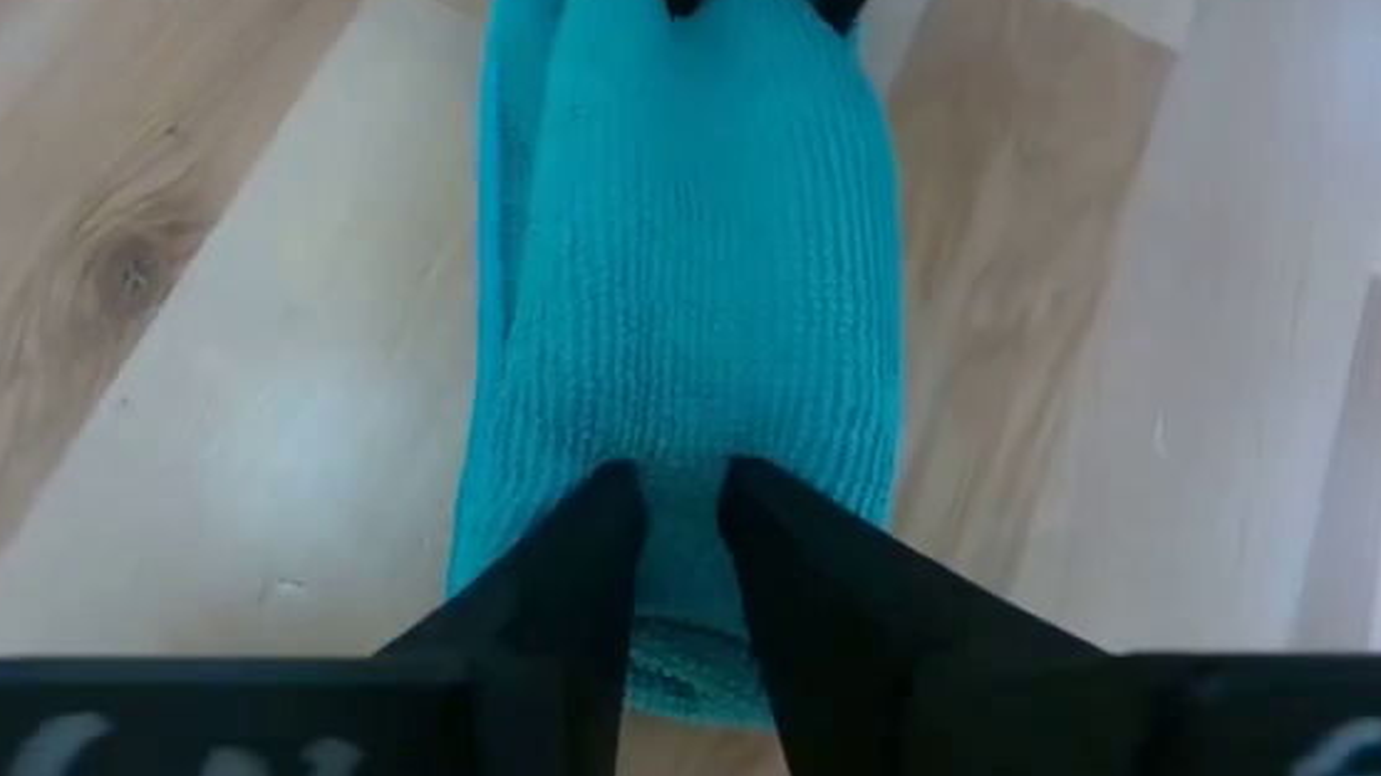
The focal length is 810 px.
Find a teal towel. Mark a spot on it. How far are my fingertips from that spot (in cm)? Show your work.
Where the fingertips would meet: pixel (676, 498), depth ≈ 11.0 cm
Teal towel: pixel (690, 316), depth ≈ 10.5 cm
Forward = object depth - fingertip depth = 10.5 - 11.0 = -0.5 cm
Right of the fingertips ≈ 0.1 cm
Down from the fingertips ≈ -2.5 cm
Distance = √(forward² + right² + down²) = √((-0.5)² + 0.1² + (-2.5)²) = 2.6 cm
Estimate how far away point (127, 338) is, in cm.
11.4
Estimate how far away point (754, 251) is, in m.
0.11
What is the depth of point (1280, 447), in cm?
12.5
